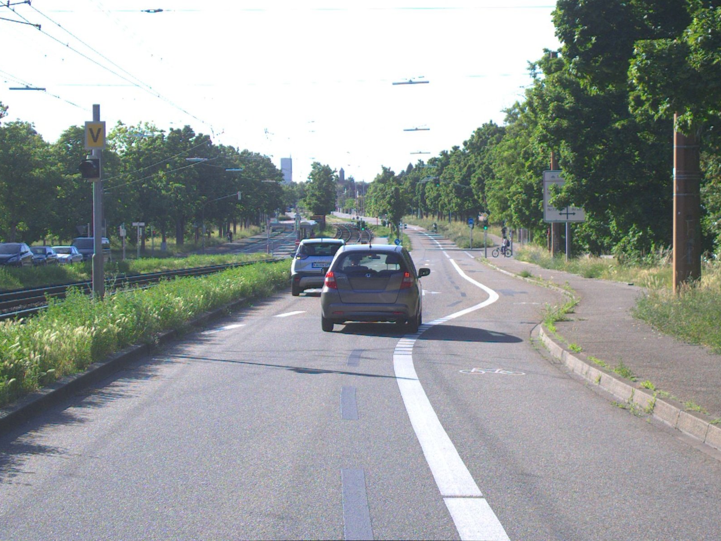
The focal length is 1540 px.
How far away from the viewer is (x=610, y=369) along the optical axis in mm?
17983

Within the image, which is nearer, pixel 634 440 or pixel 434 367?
pixel 634 440

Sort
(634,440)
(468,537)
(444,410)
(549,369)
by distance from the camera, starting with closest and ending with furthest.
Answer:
1. (468,537)
2. (634,440)
3. (444,410)
4. (549,369)

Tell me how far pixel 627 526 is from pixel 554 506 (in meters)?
0.67

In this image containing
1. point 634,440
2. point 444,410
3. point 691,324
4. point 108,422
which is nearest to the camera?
point 634,440

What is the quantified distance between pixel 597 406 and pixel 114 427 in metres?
4.90

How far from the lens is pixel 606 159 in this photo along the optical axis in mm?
59066

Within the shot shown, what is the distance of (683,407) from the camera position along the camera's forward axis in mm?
13765

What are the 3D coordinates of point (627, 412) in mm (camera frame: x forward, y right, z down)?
(14656, 2528, 1340)

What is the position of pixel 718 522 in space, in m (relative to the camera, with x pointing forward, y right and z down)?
(8.76, 2.02, 1.41)

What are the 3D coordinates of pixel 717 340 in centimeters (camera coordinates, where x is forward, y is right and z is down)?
(1979, 457, 89)

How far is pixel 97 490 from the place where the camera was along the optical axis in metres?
9.55

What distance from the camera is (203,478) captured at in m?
10.1

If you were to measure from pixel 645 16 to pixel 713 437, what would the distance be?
565 inches

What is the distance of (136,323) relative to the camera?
66.5ft

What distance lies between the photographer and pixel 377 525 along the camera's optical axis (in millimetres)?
8298

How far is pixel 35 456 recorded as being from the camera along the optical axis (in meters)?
11.3

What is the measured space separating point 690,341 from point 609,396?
571 centimetres

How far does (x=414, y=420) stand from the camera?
534 inches

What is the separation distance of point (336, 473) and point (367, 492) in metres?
0.80

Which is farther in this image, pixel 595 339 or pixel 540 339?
pixel 540 339

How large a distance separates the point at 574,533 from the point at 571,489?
1.44 metres

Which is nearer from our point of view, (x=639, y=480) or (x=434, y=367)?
(x=639, y=480)
